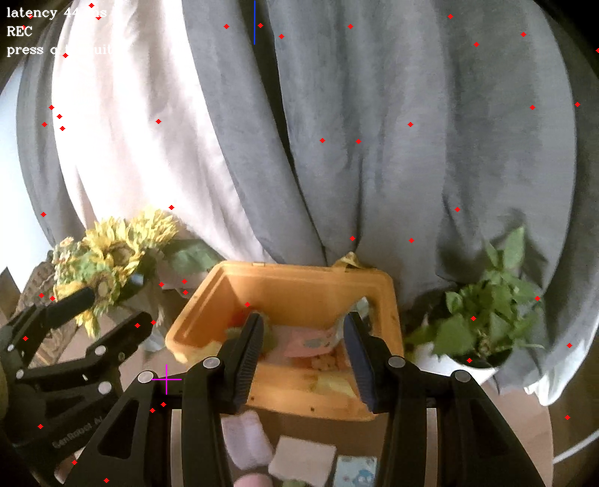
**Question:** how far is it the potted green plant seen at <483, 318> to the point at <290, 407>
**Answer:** 28.4 centimetres.

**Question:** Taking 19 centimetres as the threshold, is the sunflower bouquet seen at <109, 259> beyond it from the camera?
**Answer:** Yes.

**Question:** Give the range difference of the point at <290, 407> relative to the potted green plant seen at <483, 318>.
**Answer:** 10.3 centimetres.

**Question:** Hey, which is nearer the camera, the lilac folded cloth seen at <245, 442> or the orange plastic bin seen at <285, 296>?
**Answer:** The lilac folded cloth.

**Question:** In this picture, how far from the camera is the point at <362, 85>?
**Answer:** 21.3 centimetres.

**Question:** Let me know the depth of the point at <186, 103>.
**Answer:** 28.4 centimetres.

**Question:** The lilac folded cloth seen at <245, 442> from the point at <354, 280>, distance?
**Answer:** 28.5 centimetres.

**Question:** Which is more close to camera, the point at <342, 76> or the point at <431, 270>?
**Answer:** The point at <342, 76>.

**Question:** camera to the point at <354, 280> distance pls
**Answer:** 34.8 centimetres.

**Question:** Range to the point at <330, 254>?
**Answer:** 36.7 centimetres.

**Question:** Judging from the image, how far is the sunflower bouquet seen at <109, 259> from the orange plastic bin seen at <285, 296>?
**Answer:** 29.1 centimetres.

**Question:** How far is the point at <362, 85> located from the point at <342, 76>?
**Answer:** 2.7 centimetres.

